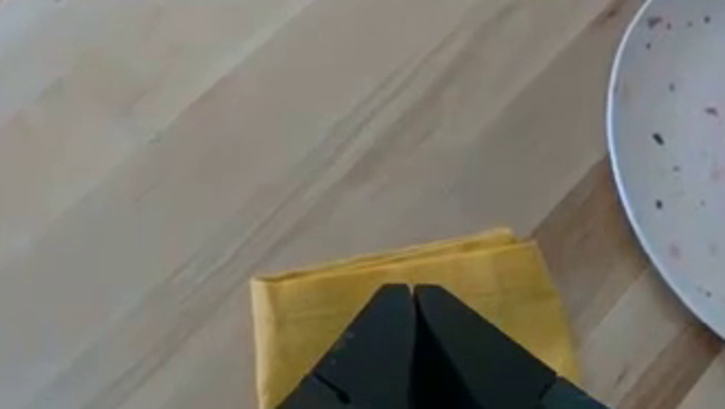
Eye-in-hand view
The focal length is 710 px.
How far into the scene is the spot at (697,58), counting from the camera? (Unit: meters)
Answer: Approximately 0.32 meters.
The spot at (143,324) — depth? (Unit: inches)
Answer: That's 11 inches.
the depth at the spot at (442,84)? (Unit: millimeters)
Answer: Somewhere near 306 millimeters.
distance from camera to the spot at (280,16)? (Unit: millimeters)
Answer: Looks like 305 millimeters.
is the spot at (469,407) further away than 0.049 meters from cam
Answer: yes
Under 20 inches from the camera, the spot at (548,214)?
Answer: yes
